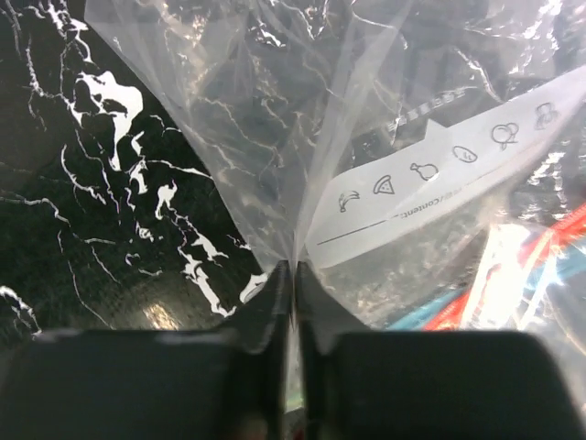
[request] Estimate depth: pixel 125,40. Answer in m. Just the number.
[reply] 0.206
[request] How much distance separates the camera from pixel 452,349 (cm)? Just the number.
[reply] 3.3
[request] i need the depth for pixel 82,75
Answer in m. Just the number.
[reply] 0.205
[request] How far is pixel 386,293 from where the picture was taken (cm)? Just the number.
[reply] 22.1
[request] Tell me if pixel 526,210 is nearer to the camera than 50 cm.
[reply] yes
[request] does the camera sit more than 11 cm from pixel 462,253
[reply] yes
